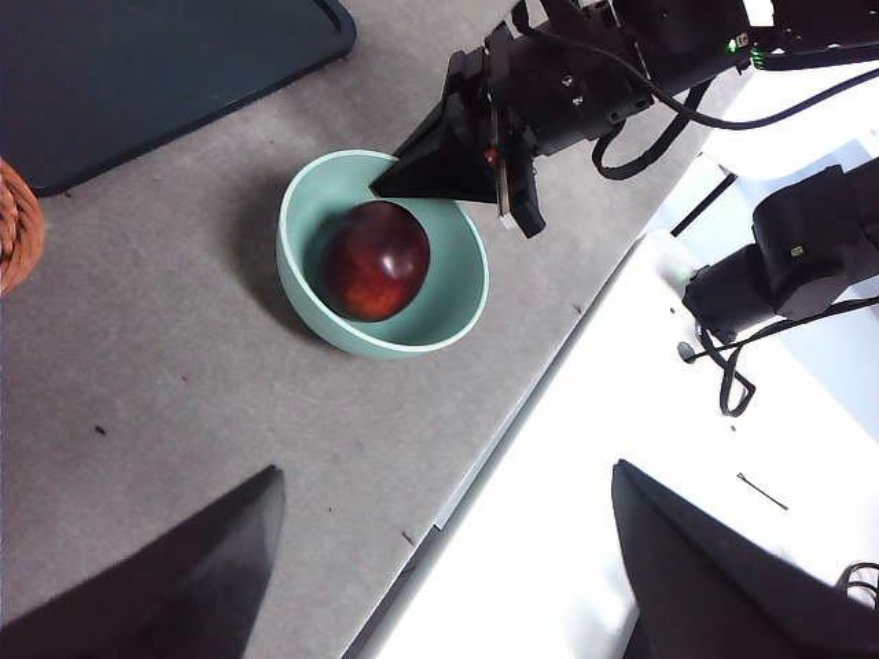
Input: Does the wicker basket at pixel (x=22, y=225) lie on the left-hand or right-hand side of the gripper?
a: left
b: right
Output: a: left
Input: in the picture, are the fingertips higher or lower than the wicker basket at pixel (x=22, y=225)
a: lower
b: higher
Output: a: lower
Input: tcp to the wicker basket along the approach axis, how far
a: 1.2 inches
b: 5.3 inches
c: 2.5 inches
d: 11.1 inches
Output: b: 5.3 inches
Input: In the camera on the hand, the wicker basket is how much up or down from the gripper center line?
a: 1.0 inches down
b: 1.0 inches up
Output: b: 1.0 inches up
